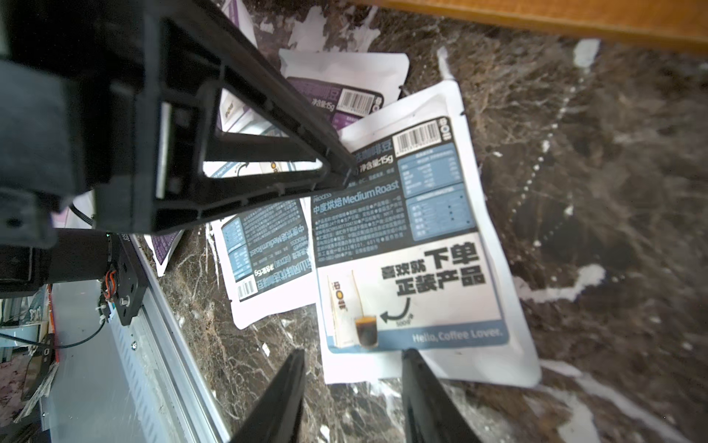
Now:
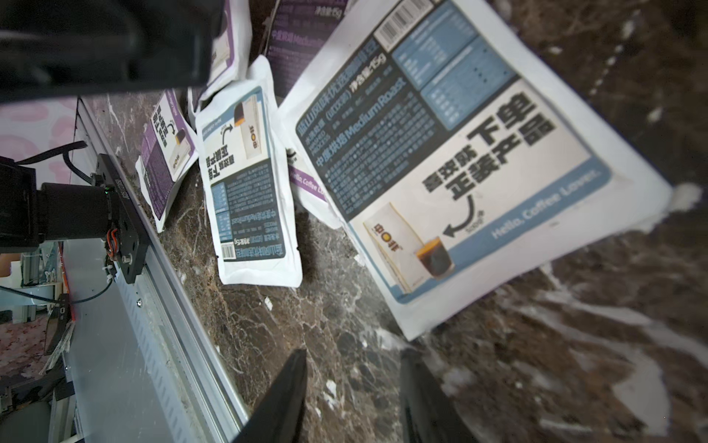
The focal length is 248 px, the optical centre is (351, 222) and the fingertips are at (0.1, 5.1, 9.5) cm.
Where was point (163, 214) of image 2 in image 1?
[165, 258]
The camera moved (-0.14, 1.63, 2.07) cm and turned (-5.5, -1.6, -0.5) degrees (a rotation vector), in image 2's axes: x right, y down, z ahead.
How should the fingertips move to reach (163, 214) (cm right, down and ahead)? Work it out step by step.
Match in image 1: (165, 258)
Lens distortion: small, but non-square pixels can throw off triangulation
Depth ≈ 23.8 cm
Right of the camera = (x - centre x) · depth / focal length = (163 - 351) · 23.8 / 248 = -18.0 cm
Down from the camera = (y - centre y) · depth / focal length = (214 - 222) · 23.8 / 248 = -0.8 cm
Offset = (right, down, depth) - fingertips = (-18.0, -0.8, 23.8) - (0.1, 5.1, 9.5) = (-18.1, -5.9, 14.3) cm
Between the fingers? no
